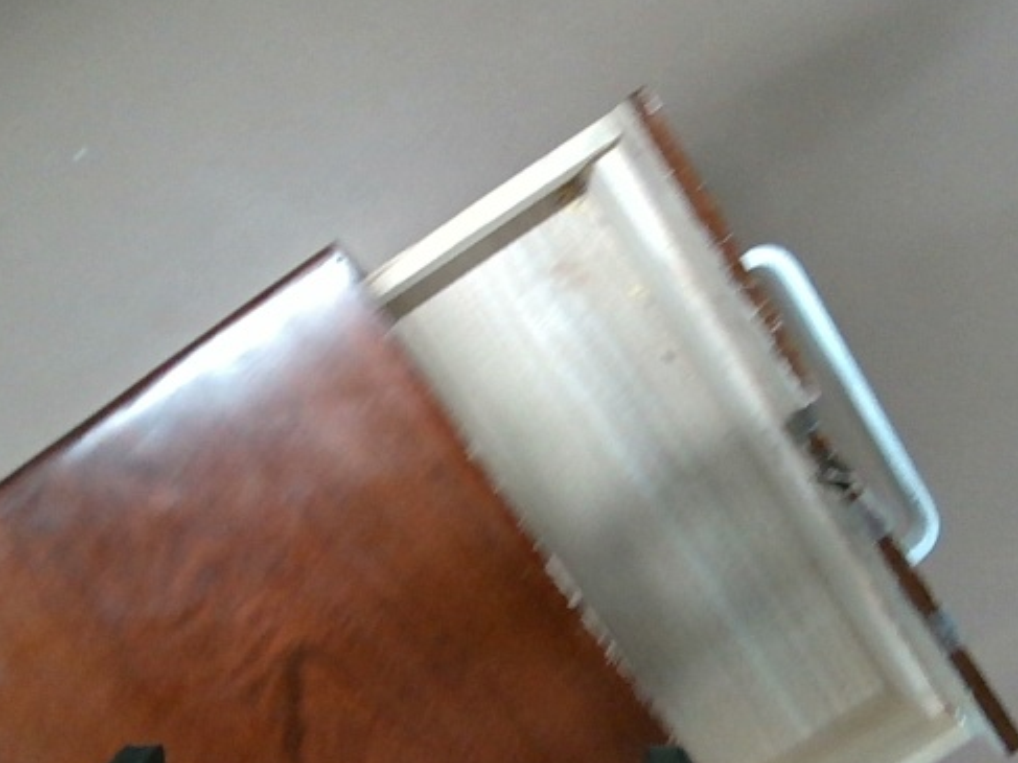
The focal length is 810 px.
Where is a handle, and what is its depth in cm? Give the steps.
Position in the image: (776, 268)
Edge pixels: (762, 246), (931, 546)
Apparent size = sqrt((931 - 762)^2 + (546 - 246)^2) = 344 px
Physical size ≈ 16.1 cm
Depth = focal length * physical size / apparent size = 810 * 16.1 / 344 = 37.9 cm
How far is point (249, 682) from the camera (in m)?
0.310
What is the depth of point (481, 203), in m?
0.329
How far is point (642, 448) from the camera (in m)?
0.394
